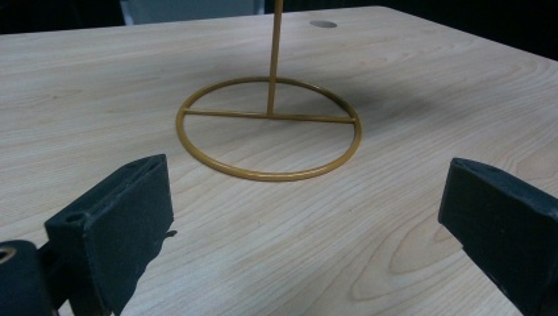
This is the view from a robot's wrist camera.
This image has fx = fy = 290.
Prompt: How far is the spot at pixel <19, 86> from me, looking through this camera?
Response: 26.9 centimetres.

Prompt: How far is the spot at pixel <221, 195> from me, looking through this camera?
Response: 18.3 centimetres.

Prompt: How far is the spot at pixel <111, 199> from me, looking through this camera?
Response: 6.4 centimetres.

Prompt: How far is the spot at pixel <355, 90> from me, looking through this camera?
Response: 31.7 centimetres.

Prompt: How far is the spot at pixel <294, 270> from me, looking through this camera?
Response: 14.7 centimetres.

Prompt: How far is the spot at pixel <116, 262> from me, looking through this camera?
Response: 6.5 centimetres.

